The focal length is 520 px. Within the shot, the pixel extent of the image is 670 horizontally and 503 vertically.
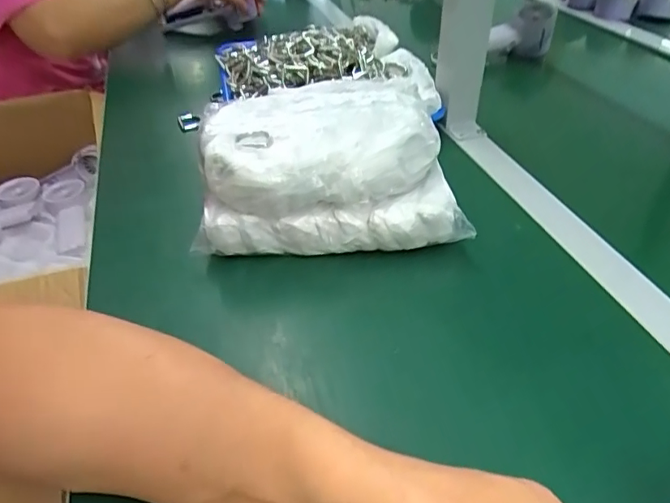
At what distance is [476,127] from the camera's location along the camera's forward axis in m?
0.607

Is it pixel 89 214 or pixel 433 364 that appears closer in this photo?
pixel 433 364

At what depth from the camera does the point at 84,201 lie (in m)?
0.793

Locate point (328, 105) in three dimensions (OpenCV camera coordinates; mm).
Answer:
(-6, -136, 479)

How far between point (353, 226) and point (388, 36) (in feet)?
1.146

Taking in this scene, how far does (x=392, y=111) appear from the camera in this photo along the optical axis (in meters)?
0.462

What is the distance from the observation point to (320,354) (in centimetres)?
38.7

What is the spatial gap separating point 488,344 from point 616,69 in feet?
2.677

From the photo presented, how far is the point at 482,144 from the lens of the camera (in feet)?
2.015

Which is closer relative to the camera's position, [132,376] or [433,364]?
[132,376]

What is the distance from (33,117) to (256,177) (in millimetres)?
530

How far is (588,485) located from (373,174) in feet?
1.077

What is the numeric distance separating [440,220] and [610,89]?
80.2 cm

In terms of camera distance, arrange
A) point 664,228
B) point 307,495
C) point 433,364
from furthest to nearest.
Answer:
point 664,228, point 433,364, point 307,495

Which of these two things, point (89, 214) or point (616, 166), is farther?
point (616, 166)

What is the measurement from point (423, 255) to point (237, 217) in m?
0.159

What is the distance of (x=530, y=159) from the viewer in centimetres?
111.3

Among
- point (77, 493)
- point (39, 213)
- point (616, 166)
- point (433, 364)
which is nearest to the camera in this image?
point (77, 493)

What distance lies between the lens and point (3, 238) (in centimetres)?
75.0

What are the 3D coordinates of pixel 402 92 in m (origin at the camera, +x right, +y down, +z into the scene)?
(0.071, -0.167, 0.540)

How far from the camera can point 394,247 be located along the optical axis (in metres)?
0.437

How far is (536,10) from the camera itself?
0.739 meters

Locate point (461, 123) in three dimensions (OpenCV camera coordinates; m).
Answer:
(0.147, -0.148, 0.599)
